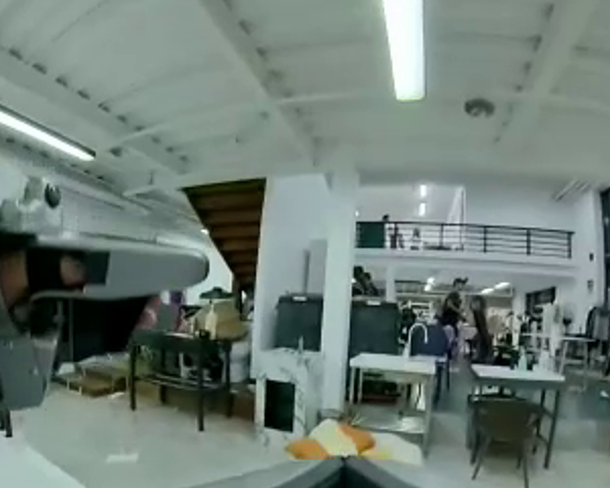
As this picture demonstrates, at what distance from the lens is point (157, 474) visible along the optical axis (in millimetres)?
1671

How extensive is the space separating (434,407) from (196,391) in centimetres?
243.7

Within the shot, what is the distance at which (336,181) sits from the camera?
120.83 inches

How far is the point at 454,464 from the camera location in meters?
1.849

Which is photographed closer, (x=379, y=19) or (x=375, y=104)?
(x=379, y=19)

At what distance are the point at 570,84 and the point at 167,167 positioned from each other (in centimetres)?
399.1

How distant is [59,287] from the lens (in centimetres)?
16.3

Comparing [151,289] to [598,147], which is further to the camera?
[598,147]

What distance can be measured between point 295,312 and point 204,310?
0.975 m

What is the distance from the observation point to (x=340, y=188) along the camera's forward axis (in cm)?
304.4

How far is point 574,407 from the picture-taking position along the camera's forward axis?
2309 mm

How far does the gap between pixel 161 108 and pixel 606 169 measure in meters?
4.231

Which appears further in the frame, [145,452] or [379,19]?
[145,452]

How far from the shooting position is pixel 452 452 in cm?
203.5

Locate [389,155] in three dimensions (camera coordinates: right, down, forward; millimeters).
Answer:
(812, -889, 2971)

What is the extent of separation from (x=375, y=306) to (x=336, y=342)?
21.42 inches

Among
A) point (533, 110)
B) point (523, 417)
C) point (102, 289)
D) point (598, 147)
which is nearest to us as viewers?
point (102, 289)

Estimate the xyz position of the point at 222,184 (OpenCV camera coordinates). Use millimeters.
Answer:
(-1096, -810, 4139)

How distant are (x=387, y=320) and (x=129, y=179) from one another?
399.2 centimetres

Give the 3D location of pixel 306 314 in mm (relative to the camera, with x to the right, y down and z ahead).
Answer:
(3, 720, 3117)

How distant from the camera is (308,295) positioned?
3.178 meters

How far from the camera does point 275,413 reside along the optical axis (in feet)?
7.666

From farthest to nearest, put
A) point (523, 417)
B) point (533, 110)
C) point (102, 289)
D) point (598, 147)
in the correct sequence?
point (598, 147) → point (533, 110) → point (523, 417) → point (102, 289)
